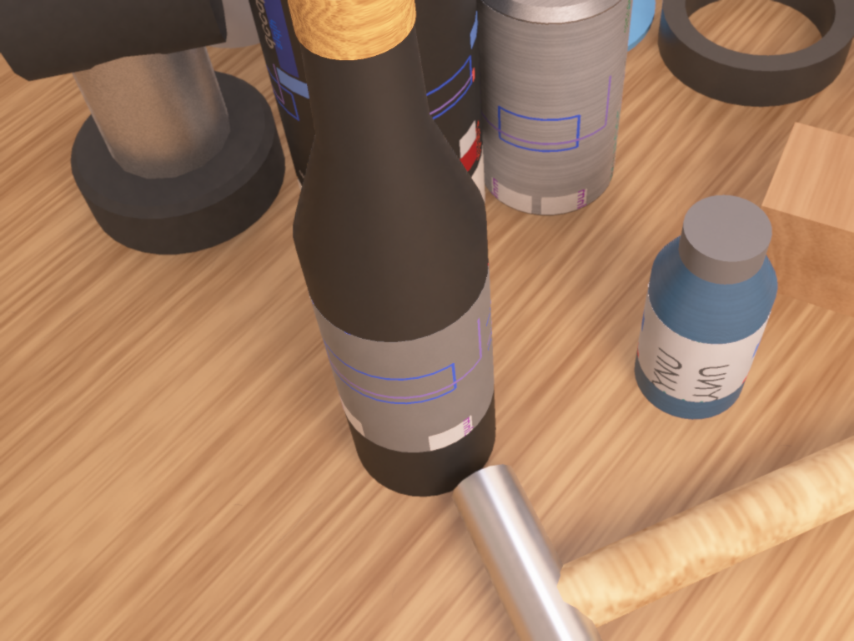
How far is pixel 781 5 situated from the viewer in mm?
551

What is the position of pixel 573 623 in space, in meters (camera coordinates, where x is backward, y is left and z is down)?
(-0.342, -0.051, 0.105)

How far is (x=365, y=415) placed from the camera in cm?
35.4

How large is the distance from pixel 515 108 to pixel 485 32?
0.036 metres

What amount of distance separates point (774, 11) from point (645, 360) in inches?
10.27

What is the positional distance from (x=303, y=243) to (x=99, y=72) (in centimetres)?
17.5

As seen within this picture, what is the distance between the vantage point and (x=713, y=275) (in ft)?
1.129

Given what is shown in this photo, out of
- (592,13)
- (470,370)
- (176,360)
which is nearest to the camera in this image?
(470,370)

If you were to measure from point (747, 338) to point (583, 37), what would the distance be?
5.22 inches

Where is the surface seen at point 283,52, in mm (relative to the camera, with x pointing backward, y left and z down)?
(-369, 54, -100)

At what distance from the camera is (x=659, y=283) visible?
365mm

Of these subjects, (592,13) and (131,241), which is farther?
(131,241)

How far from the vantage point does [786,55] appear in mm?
494

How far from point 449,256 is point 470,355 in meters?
0.055

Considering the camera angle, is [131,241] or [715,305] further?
[131,241]

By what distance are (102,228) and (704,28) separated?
13.32 inches

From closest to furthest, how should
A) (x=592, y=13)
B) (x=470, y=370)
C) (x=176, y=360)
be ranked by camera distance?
(x=470, y=370) < (x=592, y=13) < (x=176, y=360)

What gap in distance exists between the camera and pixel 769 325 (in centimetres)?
43.4

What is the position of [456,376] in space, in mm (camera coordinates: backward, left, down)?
(-334, -10, 19)

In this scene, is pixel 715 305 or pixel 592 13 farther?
pixel 592 13

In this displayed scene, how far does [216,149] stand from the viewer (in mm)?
469

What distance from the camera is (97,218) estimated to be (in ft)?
1.579

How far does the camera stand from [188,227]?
0.463 meters
